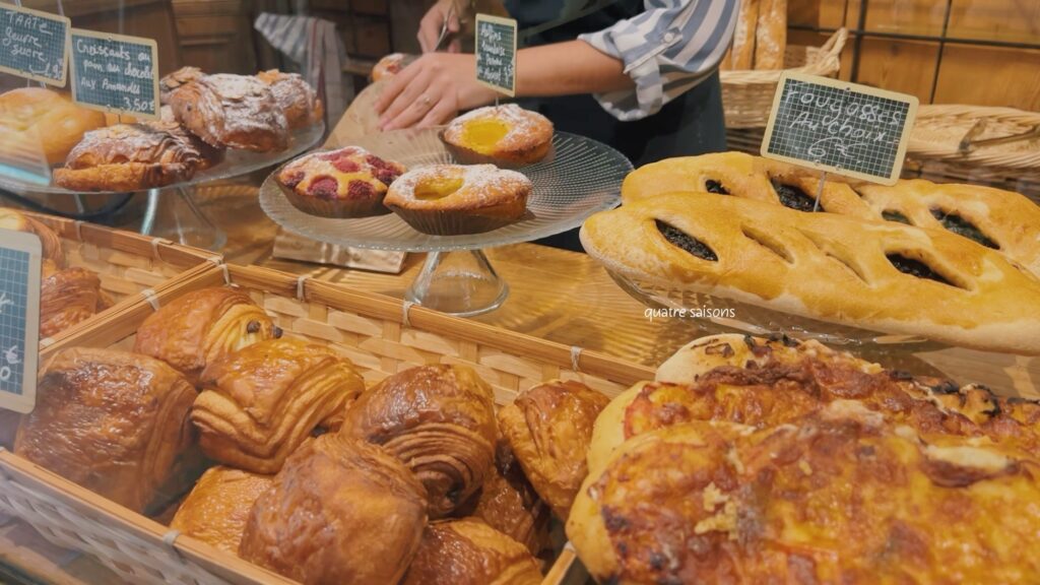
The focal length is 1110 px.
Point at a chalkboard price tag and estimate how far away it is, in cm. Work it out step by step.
Location: (840, 127)
Edges: (770, 115), (907, 139)
Apparent size = sqrt((907 - 770)^2 + (139 - 115)^2) = 139 px
True size ≈ 9.8 cm
Depth = focal length * true size / apparent size = 1110 * 9.8 / 139 = 78.3 cm
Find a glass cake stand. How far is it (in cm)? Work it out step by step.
Location: (463, 256)
Edges: (275, 221), (619, 194)
Apparent size = sqrt((619 - 275)^2 + (221 - 194)^2) = 345 px
True size ≈ 29.6 cm
Depth = focal length * true size / apparent size = 1110 * 29.6 / 345 = 95.2 cm
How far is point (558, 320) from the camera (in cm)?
90.4
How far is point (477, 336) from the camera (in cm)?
75.9
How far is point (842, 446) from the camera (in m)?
0.520
